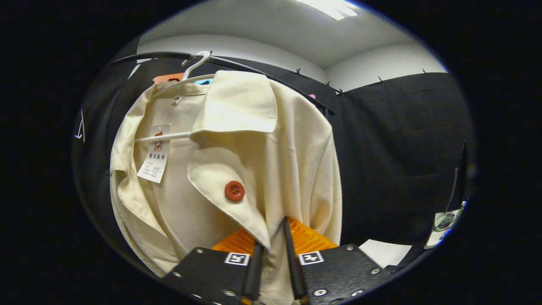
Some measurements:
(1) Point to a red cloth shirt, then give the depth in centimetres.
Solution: This photo doesn't show any red cloth shirt.
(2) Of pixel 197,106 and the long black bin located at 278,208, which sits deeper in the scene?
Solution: The camera can't see the long black bin from here.
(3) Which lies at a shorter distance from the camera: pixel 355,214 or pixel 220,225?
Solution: pixel 220,225
